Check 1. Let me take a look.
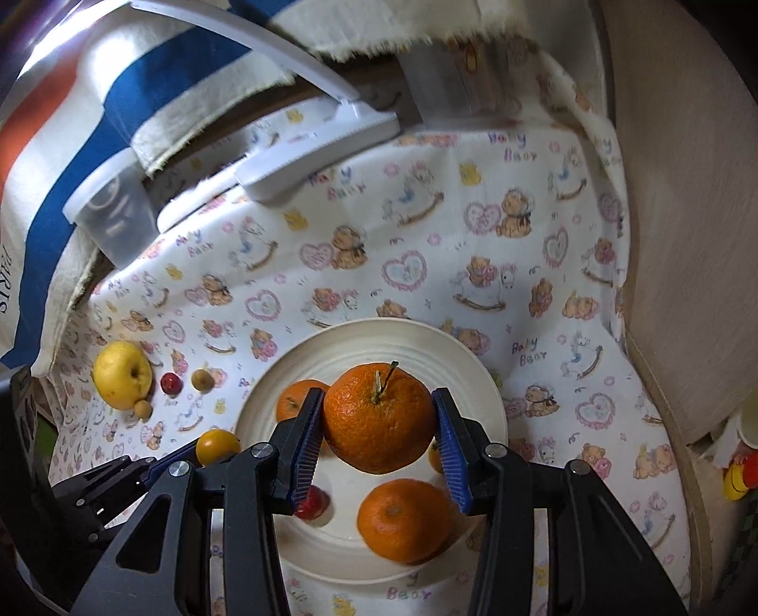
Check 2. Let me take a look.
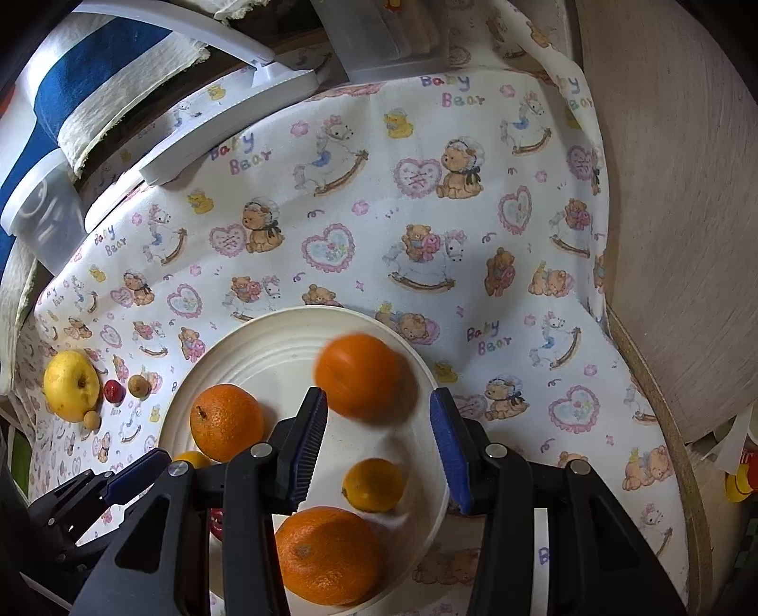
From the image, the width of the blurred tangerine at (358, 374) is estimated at 4.4 centimeters.
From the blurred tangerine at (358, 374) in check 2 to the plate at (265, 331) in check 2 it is 9.4 centimeters.
